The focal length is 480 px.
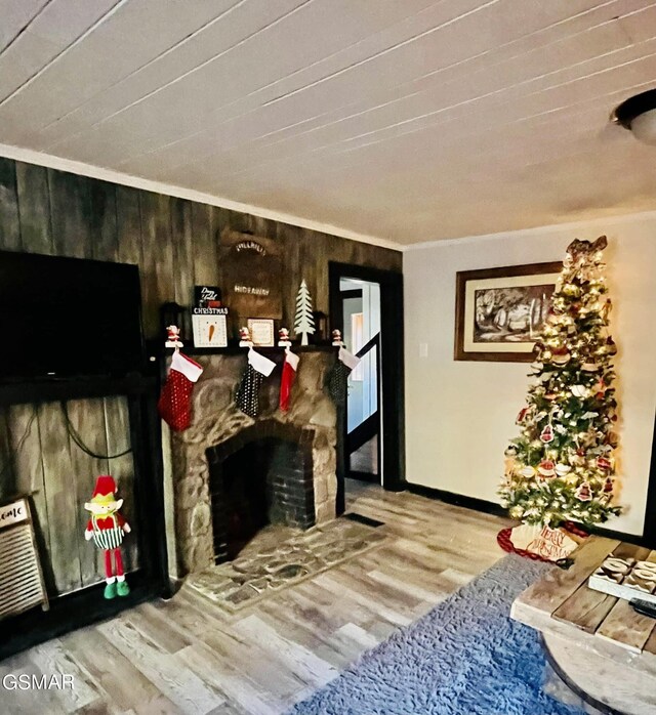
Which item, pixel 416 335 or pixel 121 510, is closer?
pixel 121 510

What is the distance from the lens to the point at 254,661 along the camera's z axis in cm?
210

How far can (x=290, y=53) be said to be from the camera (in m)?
1.36

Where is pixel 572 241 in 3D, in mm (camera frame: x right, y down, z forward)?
(1745, -830, 3436)

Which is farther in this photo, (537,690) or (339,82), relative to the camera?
(537,690)

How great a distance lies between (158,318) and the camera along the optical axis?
2.65 meters

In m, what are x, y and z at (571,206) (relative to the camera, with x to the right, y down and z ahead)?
(1.50, -0.93, 2.97)

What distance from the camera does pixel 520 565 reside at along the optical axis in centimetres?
296

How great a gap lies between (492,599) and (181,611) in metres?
1.64

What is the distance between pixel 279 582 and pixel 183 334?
152 centimetres

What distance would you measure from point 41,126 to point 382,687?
2598 mm

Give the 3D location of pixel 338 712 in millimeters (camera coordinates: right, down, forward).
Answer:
(40, 1330, 1803)

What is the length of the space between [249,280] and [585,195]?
203 centimetres

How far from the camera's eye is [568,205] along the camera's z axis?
295cm

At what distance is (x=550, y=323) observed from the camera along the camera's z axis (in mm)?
3102

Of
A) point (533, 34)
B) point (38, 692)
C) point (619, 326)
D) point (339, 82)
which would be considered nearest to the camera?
point (533, 34)

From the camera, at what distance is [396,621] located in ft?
7.82

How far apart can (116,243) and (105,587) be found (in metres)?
1.77

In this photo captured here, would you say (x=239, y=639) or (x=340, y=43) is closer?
(x=340, y=43)

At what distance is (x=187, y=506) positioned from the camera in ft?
9.07

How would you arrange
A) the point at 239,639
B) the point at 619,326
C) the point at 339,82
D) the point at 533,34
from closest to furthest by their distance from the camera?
1. the point at 533,34
2. the point at 339,82
3. the point at 239,639
4. the point at 619,326

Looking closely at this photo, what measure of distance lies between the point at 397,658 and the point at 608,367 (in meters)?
2.19

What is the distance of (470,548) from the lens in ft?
10.6
